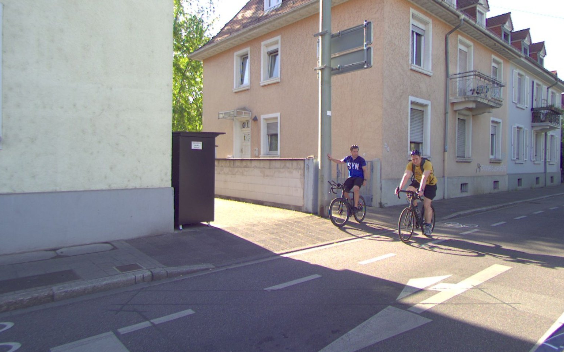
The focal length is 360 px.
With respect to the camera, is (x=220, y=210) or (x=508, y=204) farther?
(x=508, y=204)

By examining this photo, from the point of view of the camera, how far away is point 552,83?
2695 centimetres

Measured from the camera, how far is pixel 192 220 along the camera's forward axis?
7.45m

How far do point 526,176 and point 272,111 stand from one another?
17.0 m

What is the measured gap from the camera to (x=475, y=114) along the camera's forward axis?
17494mm

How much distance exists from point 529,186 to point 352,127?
16.5 meters

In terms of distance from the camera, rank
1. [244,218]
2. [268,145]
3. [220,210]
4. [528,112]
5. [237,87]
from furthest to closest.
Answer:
[528,112], [237,87], [268,145], [220,210], [244,218]

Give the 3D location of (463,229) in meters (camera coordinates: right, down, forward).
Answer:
(4.26, 1.22, 8.86)

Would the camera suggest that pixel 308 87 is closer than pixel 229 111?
Yes

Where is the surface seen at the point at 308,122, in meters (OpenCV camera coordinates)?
(1.04, -2.09, 14.76)

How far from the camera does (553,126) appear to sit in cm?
2560

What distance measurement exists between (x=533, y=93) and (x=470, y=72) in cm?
1225

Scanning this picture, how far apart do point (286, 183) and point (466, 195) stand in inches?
381

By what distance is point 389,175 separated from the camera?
41.3ft

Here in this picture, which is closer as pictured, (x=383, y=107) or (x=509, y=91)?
(x=383, y=107)

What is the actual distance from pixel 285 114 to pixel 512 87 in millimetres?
13986

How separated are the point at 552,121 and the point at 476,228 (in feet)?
64.0

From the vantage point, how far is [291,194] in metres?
10.6

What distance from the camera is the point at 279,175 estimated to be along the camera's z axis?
11.0m

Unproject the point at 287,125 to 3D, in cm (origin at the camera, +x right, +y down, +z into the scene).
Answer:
(23, -212, 1558)

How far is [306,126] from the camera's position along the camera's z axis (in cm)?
1483

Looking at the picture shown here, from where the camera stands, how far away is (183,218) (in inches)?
291

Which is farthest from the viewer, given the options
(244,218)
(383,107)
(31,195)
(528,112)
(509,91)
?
(528,112)
